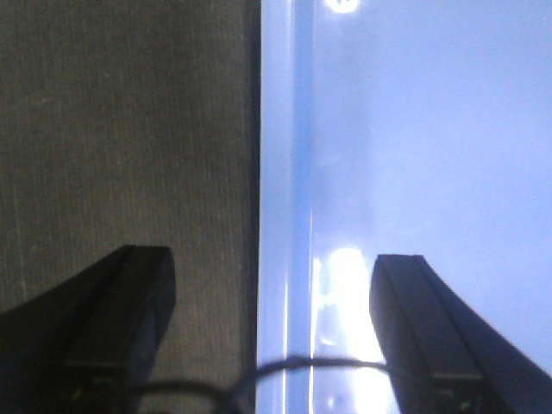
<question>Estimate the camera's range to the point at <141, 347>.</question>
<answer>82 millimeters</answer>
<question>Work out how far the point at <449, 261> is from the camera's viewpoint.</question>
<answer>212 millimeters</answer>
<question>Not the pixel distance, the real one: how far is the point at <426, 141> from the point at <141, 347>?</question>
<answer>179 millimeters</answer>
